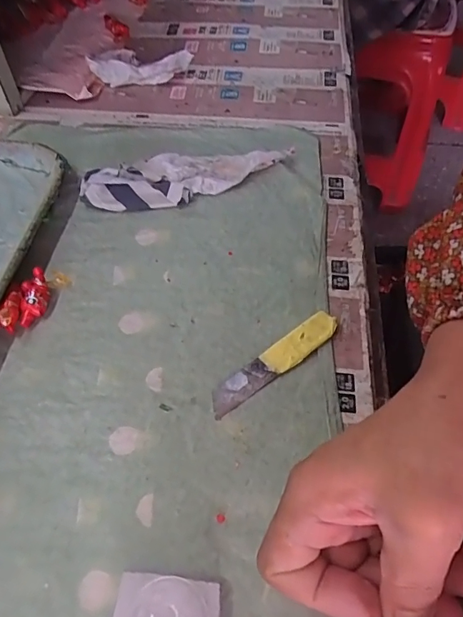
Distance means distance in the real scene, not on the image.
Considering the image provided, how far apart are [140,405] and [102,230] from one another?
0.159 meters

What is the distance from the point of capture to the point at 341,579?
0.679 ft

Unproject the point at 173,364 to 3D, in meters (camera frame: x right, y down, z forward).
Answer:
(-0.039, 0.038, 0.307)

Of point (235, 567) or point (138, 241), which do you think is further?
point (138, 241)

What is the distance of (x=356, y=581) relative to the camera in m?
0.207

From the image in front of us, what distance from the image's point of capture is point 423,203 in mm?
1456

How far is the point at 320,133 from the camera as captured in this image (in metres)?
0.445

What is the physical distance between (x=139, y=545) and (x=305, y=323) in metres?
0.172

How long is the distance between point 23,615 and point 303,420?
17.9cm

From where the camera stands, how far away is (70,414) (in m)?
0.286

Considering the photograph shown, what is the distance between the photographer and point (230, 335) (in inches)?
12.56

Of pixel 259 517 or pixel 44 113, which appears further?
pixel 44 113

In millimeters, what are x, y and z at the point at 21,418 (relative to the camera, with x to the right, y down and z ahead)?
(-130, 68, 284)

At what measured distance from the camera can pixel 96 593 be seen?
0.765ft

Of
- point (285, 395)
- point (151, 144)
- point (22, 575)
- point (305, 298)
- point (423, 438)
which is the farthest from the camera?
point (151, 144)

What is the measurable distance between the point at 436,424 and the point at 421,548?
47 millimetres

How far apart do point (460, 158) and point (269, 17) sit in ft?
3.788

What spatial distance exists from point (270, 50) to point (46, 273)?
14.85 inches

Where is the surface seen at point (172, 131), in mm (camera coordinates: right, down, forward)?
(-57, -170, 442)

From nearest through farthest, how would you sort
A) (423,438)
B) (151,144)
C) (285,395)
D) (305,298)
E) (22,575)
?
(423,438), (22,575), (285,395), (305,298), (151,144)

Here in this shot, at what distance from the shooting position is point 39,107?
18.32 inches

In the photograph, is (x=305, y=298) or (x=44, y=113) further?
(x=44, y=113)

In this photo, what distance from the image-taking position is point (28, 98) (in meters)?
0.468
